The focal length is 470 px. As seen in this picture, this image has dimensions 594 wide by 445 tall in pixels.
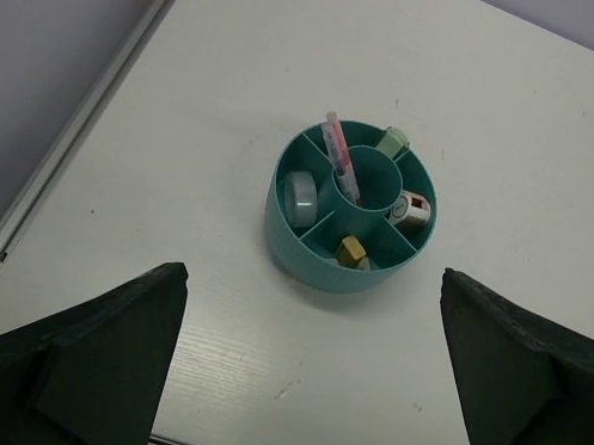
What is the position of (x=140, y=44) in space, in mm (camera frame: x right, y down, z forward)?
(-179, -204, 549)

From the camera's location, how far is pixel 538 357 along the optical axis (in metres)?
0.076

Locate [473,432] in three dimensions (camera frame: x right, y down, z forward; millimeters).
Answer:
(43, 51, 111)

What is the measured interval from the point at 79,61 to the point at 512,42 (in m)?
0.584

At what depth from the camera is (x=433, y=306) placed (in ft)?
1.574

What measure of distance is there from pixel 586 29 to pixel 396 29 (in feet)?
1.054

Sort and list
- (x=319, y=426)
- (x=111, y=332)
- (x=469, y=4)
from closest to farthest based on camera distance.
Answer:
(x=111, y=332) → (x=319, y=426) → (x=469, y=4)

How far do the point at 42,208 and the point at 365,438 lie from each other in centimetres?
36.0

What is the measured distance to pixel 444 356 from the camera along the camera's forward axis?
18.09 inches

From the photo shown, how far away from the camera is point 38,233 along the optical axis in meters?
0.434

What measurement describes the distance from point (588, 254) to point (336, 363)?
0.350 m

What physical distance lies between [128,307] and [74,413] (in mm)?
27

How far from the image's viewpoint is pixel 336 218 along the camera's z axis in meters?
0.398

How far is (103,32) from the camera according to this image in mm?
529

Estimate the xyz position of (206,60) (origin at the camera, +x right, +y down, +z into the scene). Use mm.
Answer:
(-104, -187, 549)

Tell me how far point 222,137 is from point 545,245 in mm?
396

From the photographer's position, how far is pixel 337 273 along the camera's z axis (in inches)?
15.23

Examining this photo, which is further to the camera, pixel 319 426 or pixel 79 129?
pixel 79 129

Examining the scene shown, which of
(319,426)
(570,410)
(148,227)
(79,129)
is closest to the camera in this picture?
(570,410)

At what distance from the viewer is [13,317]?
1.317 feet

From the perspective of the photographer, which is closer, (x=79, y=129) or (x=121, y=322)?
(x=121, y=322)

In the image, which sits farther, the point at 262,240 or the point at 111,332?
the point at 262,240

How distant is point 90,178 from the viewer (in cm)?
46.4
